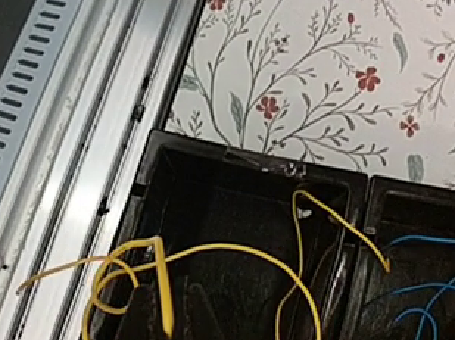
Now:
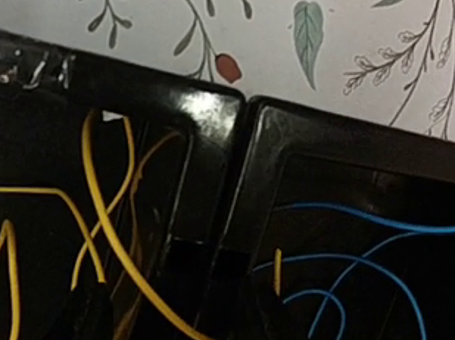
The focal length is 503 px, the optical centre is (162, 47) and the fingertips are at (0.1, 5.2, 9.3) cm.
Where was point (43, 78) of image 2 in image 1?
[297, 172]
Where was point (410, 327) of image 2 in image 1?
out of view
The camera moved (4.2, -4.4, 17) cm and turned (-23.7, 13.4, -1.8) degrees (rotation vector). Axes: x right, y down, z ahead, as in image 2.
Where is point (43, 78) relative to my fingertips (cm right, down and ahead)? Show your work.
In image 1: (297, 172)
Lens distortion: too large to triangulate
Depth by eye ≈ 9.1 cm
Right of the camera = (x - centre x) * depth / focal length = (43 - 162) * 9.1 / 503 = -2.2 cm
Down from the camera = (y - centre y) * depth / focal length = (78 - 47) * 9.1 / 503 = 0.6 cm
Offset = (right, down, depth) - fingertips = (-2.2, 0.6, 9.1) - (0.1, 5.2, 9.3) = (-2.3, -4.6, -0.2) cm
If I closed now, would that point be between the fingertips? no
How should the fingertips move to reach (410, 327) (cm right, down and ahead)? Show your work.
In image 1: out of view, so can't triangulate
Depth by eye ≈ 16.1 cm
Right of the camera ≈ 9.8 cm
Down from the camera ≈ 11.1 cm
Offset = (right, down, depth) - fingertips = (9.8, 11.1, 16.1) - (0.1, 5.2, 9.3) = (9.7, 5.9, 6.8) cm
If I closed now, would that point be between the fingertips? no
